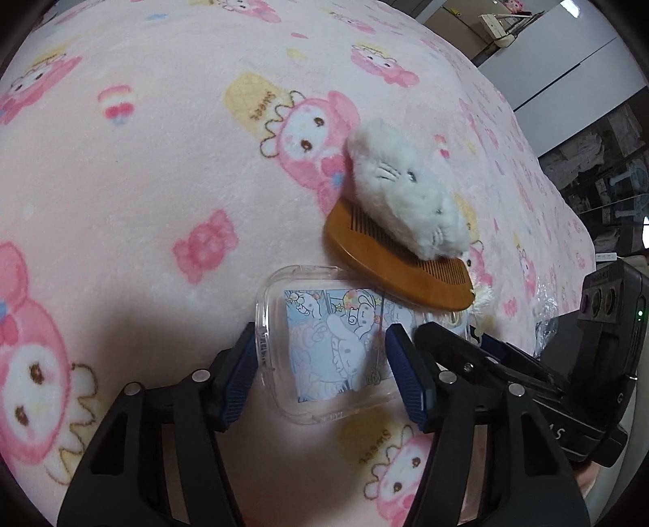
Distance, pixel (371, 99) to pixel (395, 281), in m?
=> The distance of pixel (371, 99) from pixel (395, 281) is about 0.142 metres.
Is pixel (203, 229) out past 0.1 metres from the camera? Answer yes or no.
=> no
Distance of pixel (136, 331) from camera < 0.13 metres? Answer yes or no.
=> yes
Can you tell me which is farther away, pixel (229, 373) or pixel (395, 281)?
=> Of pixel (229, 373) and pixel (395, 281), the more remote from the camera is pixel (395, 281).
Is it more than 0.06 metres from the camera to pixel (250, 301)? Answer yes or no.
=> yes
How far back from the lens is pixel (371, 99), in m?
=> Pixel (371, 99) appears at a camera distance of 0.159 metres.
